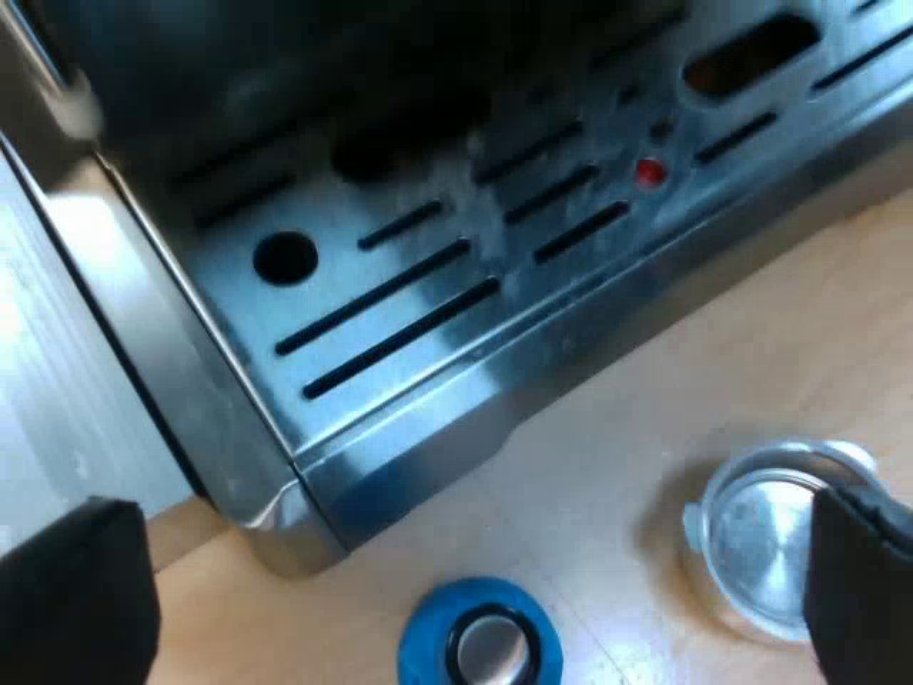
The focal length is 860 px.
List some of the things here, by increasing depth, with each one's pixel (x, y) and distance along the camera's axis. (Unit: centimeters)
- silver espresso machine: [335, 253]; 25.6 cm
- blue round tamper: [470, 631]; 26.4 cm

